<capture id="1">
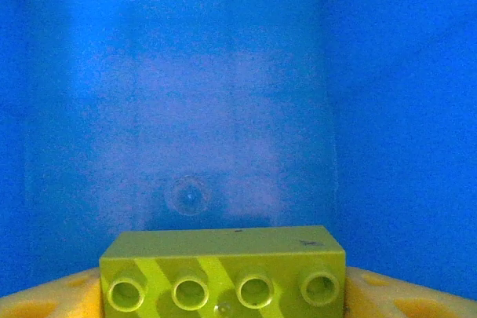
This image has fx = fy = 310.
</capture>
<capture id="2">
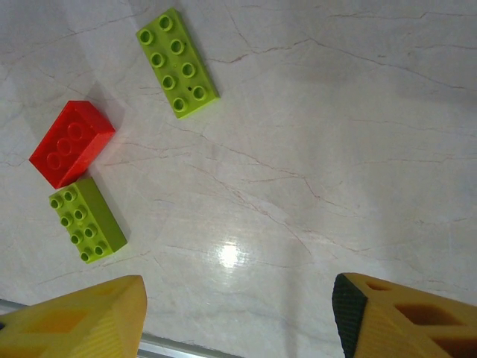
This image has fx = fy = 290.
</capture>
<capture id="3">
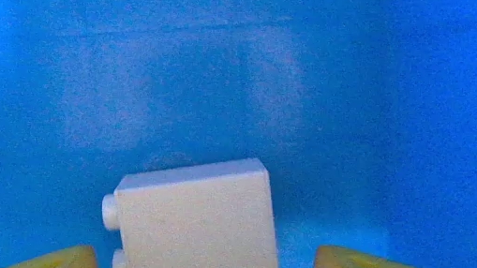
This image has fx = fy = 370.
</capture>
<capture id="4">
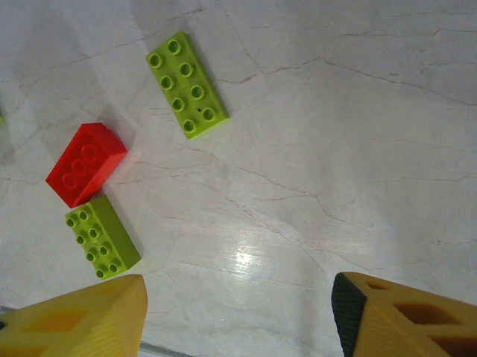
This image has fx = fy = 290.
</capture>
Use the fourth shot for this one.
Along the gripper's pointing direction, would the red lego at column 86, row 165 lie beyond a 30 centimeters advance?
nope
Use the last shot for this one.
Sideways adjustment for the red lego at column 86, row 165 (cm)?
left by 11.3 centimeters
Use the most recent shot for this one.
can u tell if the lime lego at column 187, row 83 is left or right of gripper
left
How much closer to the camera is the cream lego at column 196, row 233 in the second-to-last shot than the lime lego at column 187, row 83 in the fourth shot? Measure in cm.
10.1 centimeters
